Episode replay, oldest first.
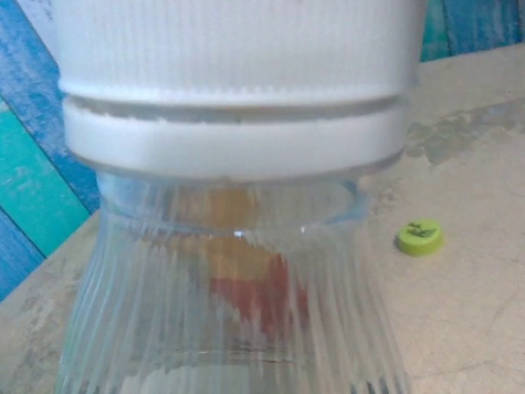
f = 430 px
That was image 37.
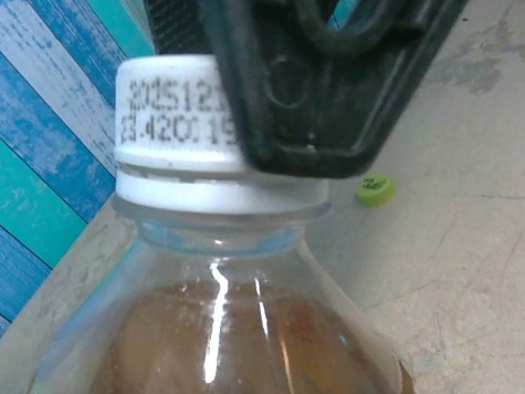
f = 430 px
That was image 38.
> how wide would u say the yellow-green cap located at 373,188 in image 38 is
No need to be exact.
3 centimeters.
